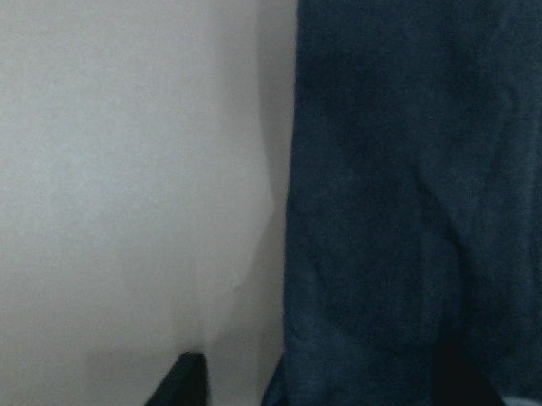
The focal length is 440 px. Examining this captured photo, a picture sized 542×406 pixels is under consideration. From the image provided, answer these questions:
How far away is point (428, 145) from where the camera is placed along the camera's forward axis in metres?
0.128

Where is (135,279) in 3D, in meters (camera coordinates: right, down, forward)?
(-0.041, 0.023, 0.136)

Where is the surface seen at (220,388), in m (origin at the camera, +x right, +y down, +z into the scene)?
(-0.016, 0.059, 0.142)

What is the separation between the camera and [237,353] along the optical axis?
14.1cm

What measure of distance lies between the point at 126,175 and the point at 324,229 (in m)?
0.061

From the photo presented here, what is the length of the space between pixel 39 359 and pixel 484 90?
15.6 cm

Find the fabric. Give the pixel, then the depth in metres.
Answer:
(436, 179), 0.127 metres

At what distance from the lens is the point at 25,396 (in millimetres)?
138

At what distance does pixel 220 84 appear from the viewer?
13.2 centimetres

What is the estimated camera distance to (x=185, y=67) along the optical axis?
0.429 ft

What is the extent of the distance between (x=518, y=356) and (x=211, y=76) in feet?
0.412

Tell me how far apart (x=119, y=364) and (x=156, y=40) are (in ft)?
0.325

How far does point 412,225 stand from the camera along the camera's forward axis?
13.0 centimetres

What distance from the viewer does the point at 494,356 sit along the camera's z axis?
0.133 m

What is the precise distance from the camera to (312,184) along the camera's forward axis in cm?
13.0
